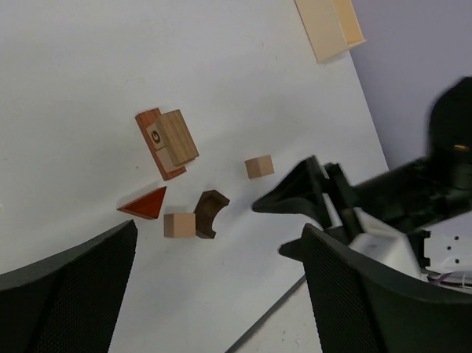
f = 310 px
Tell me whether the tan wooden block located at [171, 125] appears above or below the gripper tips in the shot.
The tan wooden block located at [171, 125] appears above the gripper tips in the shot.
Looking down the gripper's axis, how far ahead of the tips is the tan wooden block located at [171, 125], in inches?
It's 7.8 in.
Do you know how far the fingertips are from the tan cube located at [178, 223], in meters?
0.232 m away.
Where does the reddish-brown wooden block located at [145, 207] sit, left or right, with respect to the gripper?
That's left.
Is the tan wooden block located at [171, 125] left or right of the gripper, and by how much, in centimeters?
From here, 6.2 cm to the left.
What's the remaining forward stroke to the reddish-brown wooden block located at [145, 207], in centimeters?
12.6 cm.
